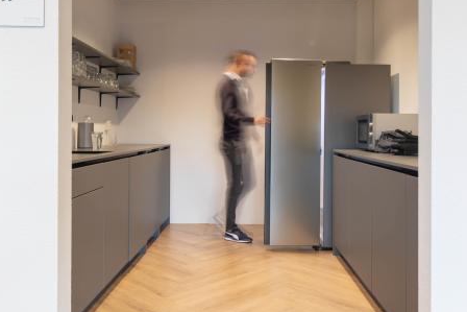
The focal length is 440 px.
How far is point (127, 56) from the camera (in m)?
4.785
